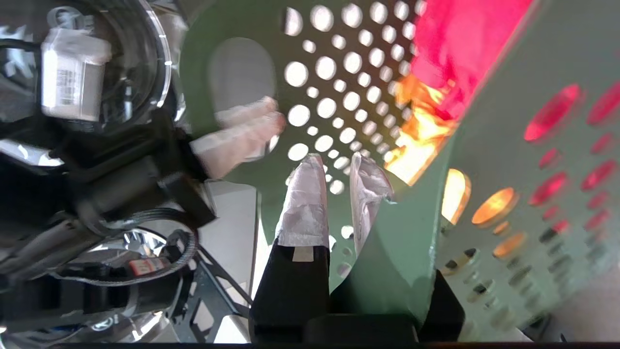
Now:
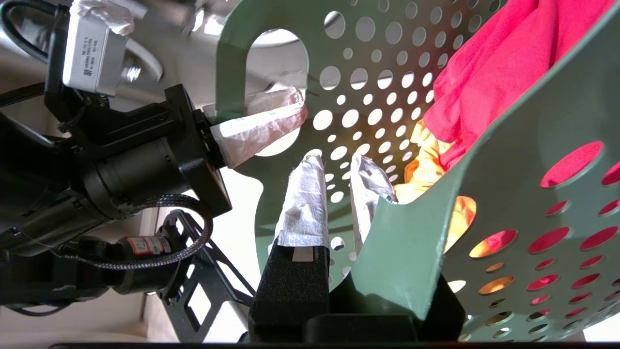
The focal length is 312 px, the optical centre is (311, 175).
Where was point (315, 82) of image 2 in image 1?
moved
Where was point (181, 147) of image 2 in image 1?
moved
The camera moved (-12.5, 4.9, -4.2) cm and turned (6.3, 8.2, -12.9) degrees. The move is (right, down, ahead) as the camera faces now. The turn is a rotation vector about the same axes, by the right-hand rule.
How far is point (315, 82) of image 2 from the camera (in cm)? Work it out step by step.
Match in image 1: it moved, so can't triangulate
Depth: about 21.6 cm
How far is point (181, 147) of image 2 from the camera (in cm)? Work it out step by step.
Match in image 1: it moved, so can't triangulate
Depth: about 18.8 cm
